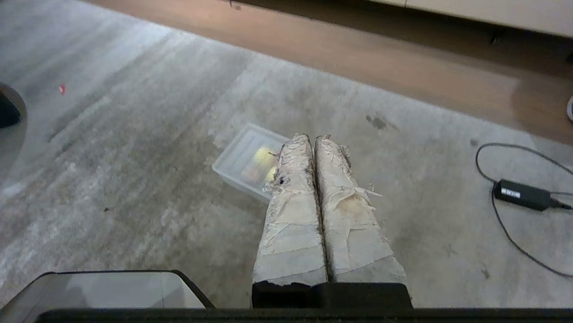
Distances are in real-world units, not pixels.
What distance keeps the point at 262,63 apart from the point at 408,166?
26.12 inches

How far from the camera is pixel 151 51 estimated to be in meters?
1.224

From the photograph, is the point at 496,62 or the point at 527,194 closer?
the point at 527,194

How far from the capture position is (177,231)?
2.458ft

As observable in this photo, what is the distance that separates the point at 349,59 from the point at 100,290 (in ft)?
3.376

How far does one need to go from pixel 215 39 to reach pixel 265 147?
703mm

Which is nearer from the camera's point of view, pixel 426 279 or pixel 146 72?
pixel 426 279

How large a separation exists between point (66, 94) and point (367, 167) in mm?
1157

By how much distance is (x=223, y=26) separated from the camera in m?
1.300

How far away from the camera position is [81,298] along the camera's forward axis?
43.6 cm

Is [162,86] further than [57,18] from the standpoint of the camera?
No

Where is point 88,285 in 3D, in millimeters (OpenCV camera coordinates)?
(-312, 195, 445)

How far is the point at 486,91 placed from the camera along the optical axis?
3.128ft

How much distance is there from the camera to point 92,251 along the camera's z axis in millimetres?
735

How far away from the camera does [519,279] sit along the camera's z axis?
63.1 cm

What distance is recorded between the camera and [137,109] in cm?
102.0

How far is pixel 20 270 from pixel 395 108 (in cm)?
114.0

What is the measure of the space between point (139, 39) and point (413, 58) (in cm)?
117.6

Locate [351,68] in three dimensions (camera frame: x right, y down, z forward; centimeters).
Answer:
(23.8, -34.4, 106.7)

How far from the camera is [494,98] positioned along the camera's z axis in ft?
3.071

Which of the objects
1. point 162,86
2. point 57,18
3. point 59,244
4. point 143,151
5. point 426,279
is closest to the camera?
point 426,279

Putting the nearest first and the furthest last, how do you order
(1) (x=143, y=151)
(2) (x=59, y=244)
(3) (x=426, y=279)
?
(3) (x=426, y=279) < (2) (x=59, y=244) < (1) (x=143, y=151)

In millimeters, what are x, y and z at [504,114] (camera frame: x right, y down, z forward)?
(685, -149, 897)
